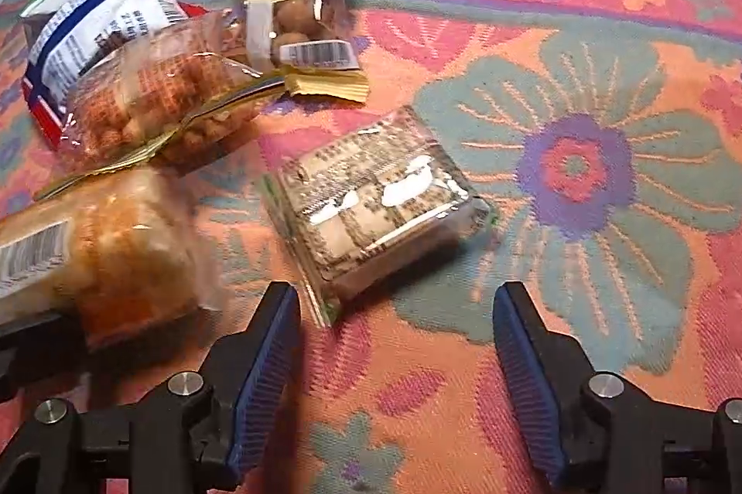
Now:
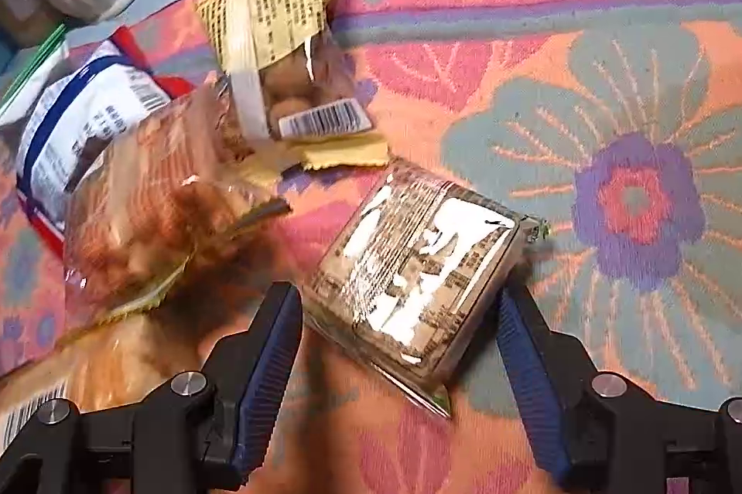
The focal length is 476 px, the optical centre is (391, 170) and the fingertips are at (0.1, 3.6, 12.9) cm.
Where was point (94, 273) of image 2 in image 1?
[90, 131]
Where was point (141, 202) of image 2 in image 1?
[148, 79]
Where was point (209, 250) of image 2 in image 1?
[200, 126]
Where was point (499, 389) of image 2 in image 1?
[426, 306]
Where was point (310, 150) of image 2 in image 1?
[301, 79]
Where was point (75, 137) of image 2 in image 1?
[99, 31]
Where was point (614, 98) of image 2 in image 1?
[573, 85]
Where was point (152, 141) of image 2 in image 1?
[166, 44]
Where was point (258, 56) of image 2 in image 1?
out of view
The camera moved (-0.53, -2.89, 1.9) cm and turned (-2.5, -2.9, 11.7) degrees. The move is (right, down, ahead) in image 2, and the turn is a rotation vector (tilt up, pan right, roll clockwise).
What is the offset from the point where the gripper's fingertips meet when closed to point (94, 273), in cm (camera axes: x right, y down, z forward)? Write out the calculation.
Same point in image 1: (90, 131)
Lens distortion: too large to triangulate
Estimated depth ≈ 12.0 cm
Right of the camera ≈ -8.9 cm
Down from the camera ≈ 3.1 cm
From the fingertips = (right, down, depth) - fingertips = (-8.9, 3.1, 12.0) - (0.1, 3.6, 12.9) = (-9.0, -0.5, -0.9) cm
Between the fingers? no
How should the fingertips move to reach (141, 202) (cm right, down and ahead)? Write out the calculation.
Same point in image 1: (148, 79)
Lens distortion: too large to triangulate
Estimated depth ≈ 12.2 cm
Right of the camera ≈ -7.1 cm
Down from the camera ≈ 0.9 cm
From the fingertips = (right, down, depth) - fingertips = (-7.1, 0.9, 12.2) - (0.1, 3.6, 12.9) = (-7.2, -2.7, -0.7) cm
Between the fingers? no
